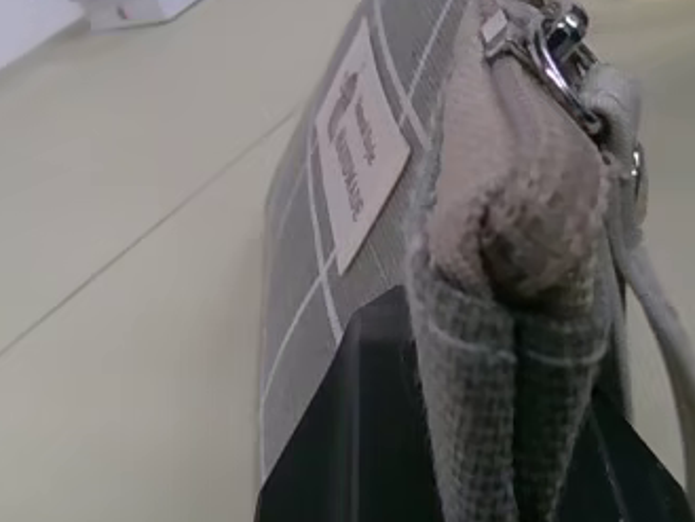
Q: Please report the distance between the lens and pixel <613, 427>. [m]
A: 0.069 m
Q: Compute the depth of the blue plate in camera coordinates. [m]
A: I'd need a view that shows the blue plate, and this one doesn't.
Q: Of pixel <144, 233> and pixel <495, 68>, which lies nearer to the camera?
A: Pixel <495, 68>
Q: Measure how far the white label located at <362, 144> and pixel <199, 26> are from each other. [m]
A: 0.391 m
